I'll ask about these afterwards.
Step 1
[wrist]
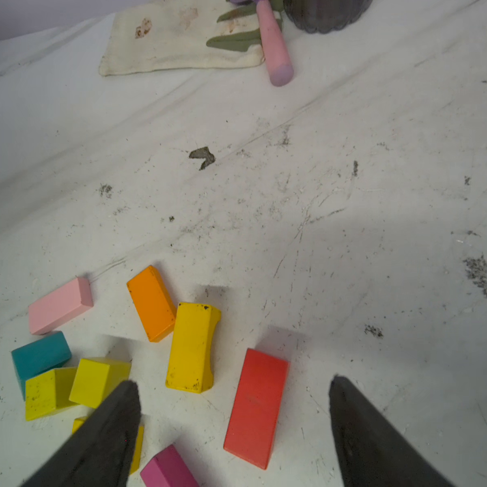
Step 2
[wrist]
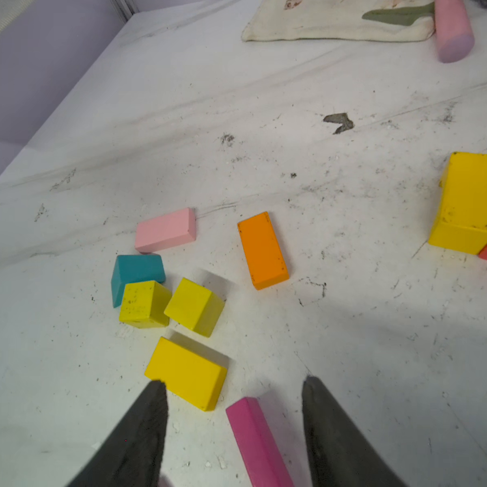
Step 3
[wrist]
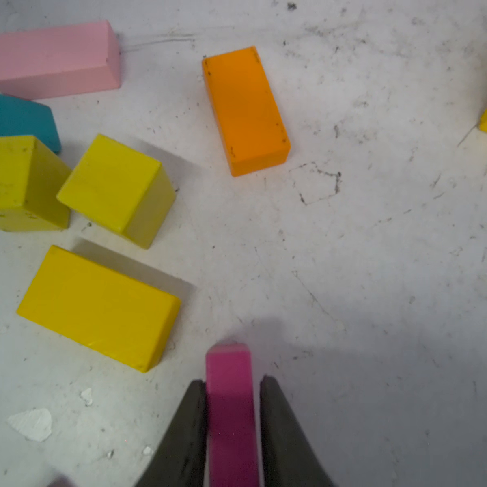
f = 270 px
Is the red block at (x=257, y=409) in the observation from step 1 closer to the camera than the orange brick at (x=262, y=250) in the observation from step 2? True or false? True
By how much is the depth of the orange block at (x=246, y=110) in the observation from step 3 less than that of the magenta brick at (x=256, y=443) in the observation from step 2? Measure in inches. 1.0 inches
